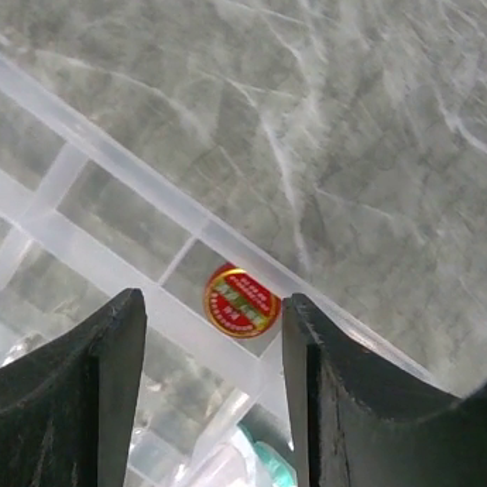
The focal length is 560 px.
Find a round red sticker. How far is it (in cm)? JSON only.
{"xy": [242, 299], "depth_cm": 18.5}
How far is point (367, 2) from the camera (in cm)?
17.1
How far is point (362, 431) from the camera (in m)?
0.066
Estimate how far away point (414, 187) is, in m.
0.181
